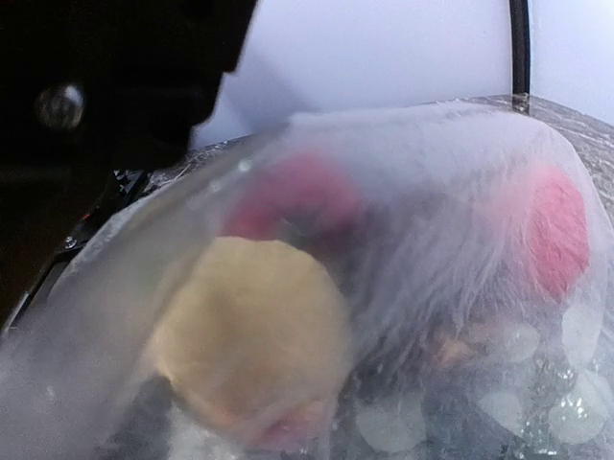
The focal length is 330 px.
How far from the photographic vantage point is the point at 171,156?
62mm

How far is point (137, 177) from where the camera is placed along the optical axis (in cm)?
41.0

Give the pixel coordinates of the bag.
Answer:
(433, 172)

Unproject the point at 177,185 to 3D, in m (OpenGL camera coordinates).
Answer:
(-0.140, 0.053, -0.364)

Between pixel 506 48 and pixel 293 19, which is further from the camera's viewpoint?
pixel 506 48

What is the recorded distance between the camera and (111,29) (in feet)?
0.118

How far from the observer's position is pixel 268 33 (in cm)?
44.7

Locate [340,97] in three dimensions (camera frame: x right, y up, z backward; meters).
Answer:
(0.069, 0.221, -0.512)

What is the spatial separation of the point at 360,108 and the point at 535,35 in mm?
420

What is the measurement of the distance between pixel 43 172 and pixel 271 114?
0.514 metres

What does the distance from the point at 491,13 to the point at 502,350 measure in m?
0.665

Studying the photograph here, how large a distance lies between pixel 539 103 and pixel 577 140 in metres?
0.199

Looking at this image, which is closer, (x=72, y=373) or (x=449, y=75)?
(x=72, y=373)

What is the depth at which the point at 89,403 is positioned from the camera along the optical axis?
0.132m

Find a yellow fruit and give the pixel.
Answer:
(249,335)

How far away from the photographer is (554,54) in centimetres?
42.9

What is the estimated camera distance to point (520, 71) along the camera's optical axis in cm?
52.4

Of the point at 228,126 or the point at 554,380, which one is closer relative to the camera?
the point at 554,380

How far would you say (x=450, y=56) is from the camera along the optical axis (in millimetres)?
515
